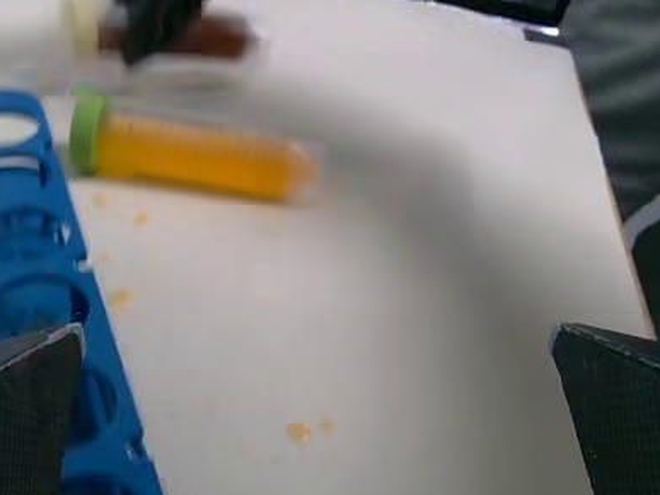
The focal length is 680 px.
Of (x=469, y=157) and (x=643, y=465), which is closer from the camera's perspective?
(x=643, y=465)

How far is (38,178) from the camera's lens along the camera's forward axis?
234 millimetres

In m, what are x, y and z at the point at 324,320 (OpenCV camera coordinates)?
(-0.002, 0.028, 0.262)

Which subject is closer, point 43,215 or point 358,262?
point 43,215

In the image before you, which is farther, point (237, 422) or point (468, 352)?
point (468, 352)

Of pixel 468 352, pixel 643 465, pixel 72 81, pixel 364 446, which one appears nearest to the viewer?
pixel 643 465

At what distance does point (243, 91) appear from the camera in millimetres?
402

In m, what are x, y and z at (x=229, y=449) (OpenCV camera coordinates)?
(-0.031, 0.063, 0.204)

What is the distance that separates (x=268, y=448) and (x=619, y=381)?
0.463ft

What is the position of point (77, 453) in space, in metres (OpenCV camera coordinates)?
(-0.056, 0.046, 0.142)

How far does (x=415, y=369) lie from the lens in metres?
0.250

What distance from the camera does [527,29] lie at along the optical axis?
69.7 centimetres

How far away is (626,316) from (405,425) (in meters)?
0.132

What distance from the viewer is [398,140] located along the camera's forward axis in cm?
39.6

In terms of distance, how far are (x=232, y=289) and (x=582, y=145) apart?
27.8 centimetres

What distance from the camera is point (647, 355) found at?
0.274ft

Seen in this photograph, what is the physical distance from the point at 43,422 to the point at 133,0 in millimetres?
311

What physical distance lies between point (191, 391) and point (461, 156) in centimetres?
23.5

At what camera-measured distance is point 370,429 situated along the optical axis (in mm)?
223

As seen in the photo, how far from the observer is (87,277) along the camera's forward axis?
0.191 m

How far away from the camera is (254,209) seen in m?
0.312

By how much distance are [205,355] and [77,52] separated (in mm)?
220

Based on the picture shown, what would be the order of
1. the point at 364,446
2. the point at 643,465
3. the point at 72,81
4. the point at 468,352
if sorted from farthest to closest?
the point at 72,81 > the point at 468,352 > the point at 364,446 > the point at 643,465
